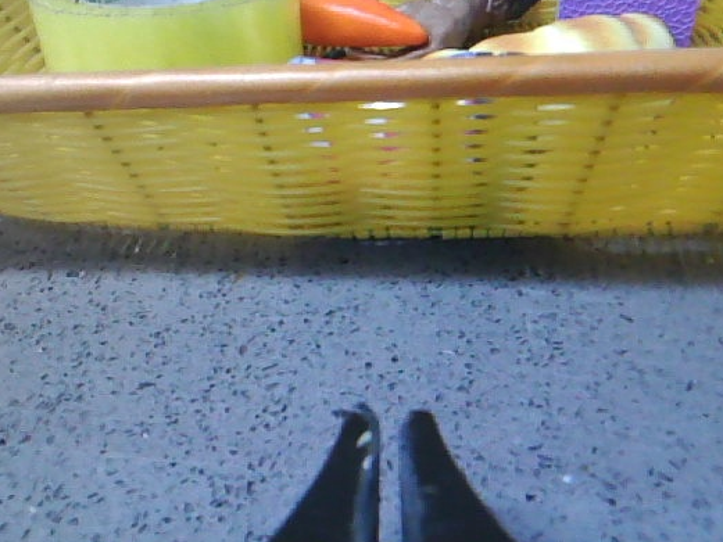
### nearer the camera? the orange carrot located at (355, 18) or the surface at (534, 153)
the surface at (534, 153)

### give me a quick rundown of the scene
A yellow woven container with a tan rim sits on a speckled grey surface, holding a mix of items including a roll of yellowish tape, an orange pointed thing and something purple and textured. Two dark gripper fingers poke in from the bottom, with nothing but bare surface around them.

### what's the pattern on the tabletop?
It's grey with small dark speckles scattered all over.

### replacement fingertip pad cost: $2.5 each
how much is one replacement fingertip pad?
$2.5 each

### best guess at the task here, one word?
Picking

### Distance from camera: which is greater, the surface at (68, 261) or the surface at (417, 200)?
the surface at (68, 261)

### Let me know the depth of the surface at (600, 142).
17.3 cm

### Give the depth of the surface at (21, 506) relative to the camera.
16.0 cm

